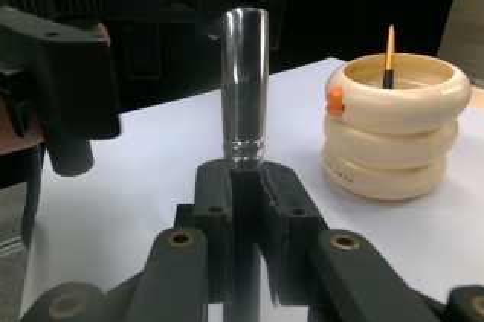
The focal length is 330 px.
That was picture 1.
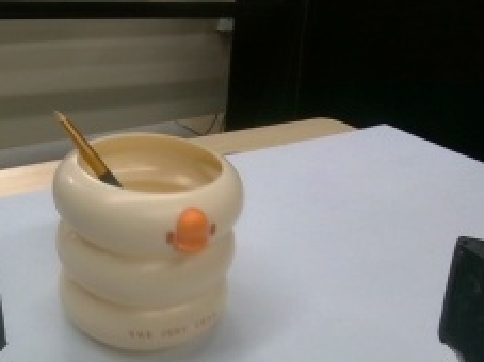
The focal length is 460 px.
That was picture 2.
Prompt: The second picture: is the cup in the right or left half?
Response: left

